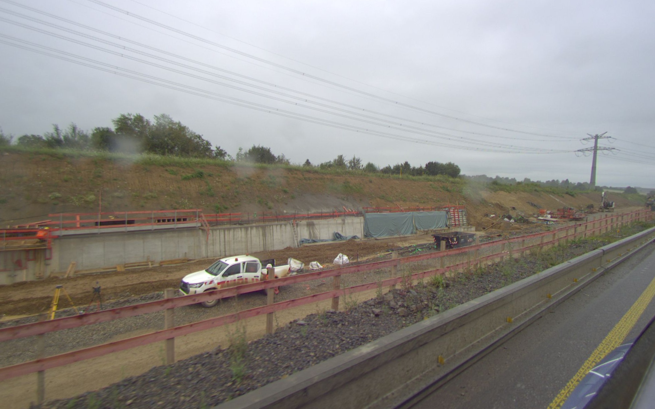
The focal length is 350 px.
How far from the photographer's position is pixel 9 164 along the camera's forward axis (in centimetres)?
2781

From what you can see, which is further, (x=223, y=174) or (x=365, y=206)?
(x=365, y=206)

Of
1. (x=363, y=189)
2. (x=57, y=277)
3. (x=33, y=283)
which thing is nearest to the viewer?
(x=33, y=283)

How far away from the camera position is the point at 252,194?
125 feet

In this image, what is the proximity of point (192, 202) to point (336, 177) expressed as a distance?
73.4 feet

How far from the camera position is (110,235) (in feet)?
82.8

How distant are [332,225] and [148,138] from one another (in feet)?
91.8

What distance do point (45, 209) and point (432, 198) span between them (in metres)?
51.4

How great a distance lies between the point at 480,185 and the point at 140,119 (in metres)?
67.3

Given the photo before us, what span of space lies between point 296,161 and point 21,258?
3263 cm

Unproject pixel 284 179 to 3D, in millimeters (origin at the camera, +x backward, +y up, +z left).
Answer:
(-43222, 2977, 5394)

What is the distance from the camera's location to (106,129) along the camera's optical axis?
46472 millimetres

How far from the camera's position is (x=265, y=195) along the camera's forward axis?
38.6 meters

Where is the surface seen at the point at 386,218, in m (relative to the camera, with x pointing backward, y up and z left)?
(-44.95, -1.76, -7.72)

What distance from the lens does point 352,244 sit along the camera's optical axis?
32207 millimetres

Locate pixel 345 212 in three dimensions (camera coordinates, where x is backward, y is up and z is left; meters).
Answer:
(-41.07, -0.88, -2.13)

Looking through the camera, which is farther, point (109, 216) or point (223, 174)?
point (223, 174)

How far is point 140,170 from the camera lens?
3373 cm

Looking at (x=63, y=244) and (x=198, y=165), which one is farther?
(x=198, y=165)

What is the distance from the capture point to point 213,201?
3426 cm

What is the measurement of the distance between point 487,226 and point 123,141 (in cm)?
5901

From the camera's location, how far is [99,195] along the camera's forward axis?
2887 cm

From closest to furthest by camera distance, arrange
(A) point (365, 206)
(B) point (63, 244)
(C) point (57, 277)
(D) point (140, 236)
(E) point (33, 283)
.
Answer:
1. (E) point (33, 283)
2. (C) point (57, 277)
3. (B) point (63, 244)
4. (D) point (140, 236)
5. (A) point (365, 206)
